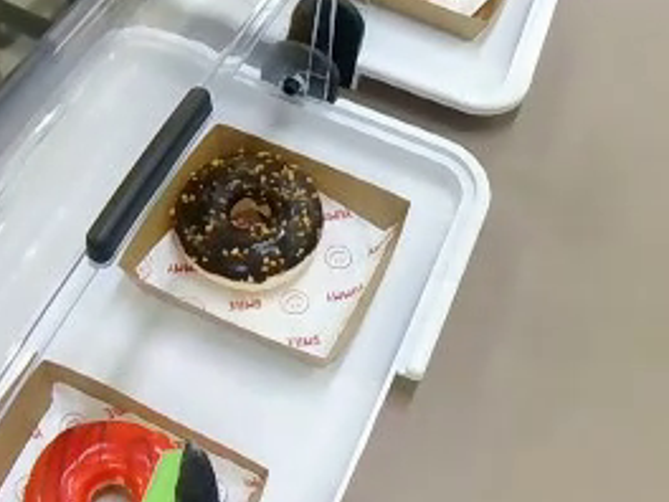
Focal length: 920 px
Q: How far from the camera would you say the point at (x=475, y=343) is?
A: Around 22.8 inches
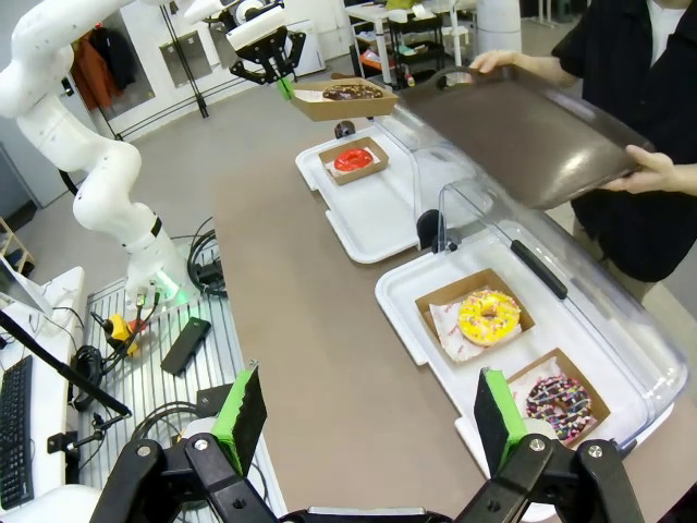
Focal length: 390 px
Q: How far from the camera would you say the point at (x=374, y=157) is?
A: Around 36.1 inches
